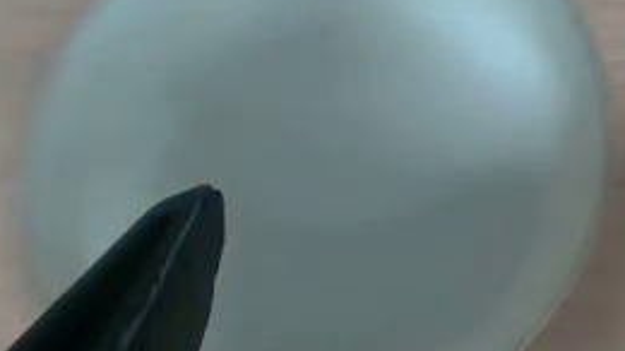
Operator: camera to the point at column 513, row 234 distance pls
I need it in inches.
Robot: 8.4 inches.
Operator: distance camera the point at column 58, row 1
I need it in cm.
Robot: 31.1 centimetres.
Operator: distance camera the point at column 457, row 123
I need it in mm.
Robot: 235 millimetres.
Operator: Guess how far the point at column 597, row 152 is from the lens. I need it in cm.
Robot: 20.4 centimetres.
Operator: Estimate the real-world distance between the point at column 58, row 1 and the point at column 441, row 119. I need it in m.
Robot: 0.154 metres.
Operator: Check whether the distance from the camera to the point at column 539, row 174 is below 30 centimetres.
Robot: Yes.
